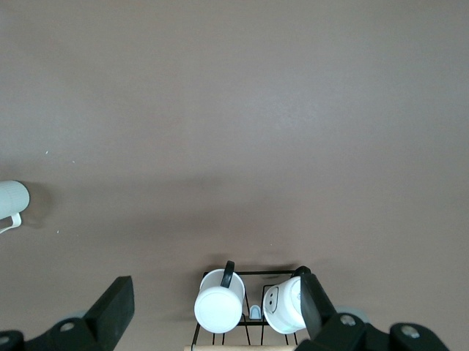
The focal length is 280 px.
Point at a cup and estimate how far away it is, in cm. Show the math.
Position in the image: (218, 303)
Edges: (199, 293), (242, 300)
Size in pixels = √((242 − 199)² + (300 − 293)²) = 44 px
True size ≈ 8.4 cm
Depth = focal length × true size / size in pixels = 280 × 8.4 / 44 = 53.5 cm
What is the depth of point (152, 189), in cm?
62.8
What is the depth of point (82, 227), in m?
0.646
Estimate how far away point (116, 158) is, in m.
0.622
